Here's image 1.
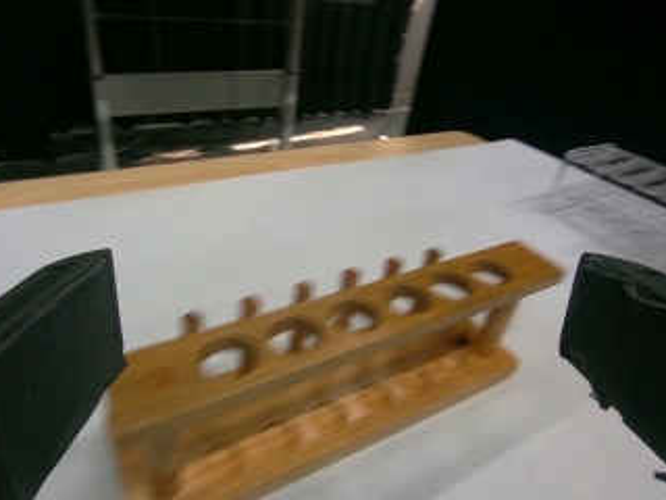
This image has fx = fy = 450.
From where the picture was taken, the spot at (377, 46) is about 100.6 inches away.
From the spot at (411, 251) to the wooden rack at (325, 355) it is 9.8 inches.
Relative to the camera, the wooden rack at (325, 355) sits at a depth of 7.1 inches.
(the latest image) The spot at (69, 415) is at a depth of 2.6 inches.
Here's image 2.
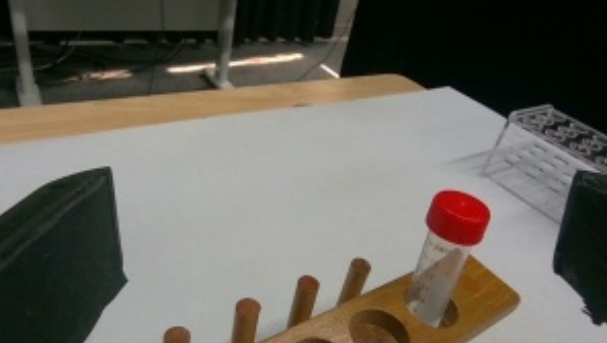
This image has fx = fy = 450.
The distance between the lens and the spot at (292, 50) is 100.5 inches.
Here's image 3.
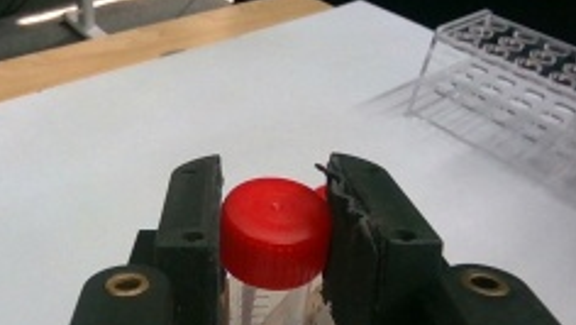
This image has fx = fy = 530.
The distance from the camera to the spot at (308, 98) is 17.3 inches.
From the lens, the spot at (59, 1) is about 78.1 inches away.
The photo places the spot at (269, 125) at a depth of 15.7 inches.
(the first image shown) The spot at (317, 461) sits 8.8 inches from the camera.
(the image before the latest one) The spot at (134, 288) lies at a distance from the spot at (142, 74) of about 71.1 inches.
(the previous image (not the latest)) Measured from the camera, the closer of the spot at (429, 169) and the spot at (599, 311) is the spot at (599, 311).
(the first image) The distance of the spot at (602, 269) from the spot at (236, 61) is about 90.8 inches.
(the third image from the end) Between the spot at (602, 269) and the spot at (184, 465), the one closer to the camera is the spot at (602, 269).
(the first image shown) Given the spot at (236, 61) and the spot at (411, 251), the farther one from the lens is the spot at (236, 61).
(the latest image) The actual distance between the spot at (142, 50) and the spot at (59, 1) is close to 68.2 inches.
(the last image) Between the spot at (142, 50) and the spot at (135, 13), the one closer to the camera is the spot at (142, 50).
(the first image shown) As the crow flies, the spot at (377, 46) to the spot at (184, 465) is 105.4 inches.
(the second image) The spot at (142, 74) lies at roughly 74.7 inches from the camera.
